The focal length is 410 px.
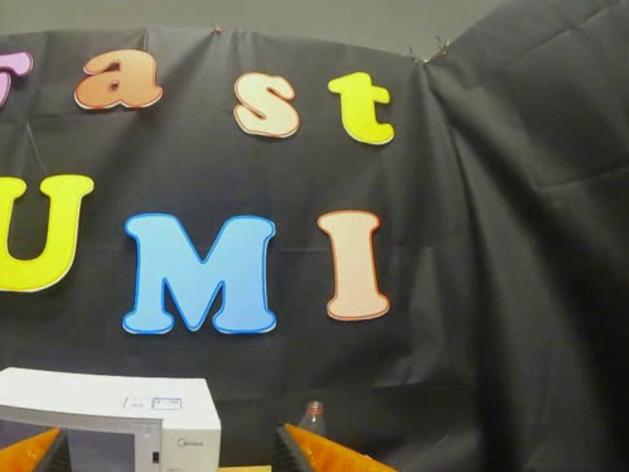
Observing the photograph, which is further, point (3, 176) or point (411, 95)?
point (411, 95)

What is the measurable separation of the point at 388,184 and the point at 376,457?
0.792 metres

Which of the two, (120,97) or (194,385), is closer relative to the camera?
(194,385)

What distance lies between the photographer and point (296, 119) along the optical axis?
3.487 ft

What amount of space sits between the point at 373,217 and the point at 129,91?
733mm

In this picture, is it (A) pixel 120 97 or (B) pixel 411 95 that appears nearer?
(A) pixel 120 97

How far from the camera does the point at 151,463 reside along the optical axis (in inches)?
17.19

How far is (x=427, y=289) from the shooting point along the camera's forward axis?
104.1 centimetres

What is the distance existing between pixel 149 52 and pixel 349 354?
1.049m

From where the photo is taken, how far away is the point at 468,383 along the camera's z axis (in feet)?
3.222

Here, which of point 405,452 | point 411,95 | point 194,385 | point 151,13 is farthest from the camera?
point 151,13

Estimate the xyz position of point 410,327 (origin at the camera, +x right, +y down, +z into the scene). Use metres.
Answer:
(0.258, 0.252, 1.005)

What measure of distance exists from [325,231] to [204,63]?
61.8cm

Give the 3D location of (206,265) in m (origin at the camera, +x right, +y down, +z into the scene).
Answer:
(-0.240, 0.075, 0.876)

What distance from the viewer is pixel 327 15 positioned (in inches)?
86.18

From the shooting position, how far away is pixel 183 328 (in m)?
0.822

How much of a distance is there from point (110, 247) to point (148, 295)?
0.492ft

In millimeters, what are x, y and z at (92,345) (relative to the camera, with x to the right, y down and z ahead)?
(-461, 267, 736)

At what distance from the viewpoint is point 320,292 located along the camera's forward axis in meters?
0.956

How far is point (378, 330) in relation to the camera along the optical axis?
0.977 metres

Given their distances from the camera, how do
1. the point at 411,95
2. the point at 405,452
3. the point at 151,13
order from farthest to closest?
the point at 151,13
the point at 411,95
the point at 405,452

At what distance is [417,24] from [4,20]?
2.596m

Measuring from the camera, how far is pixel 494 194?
1044 millimetres
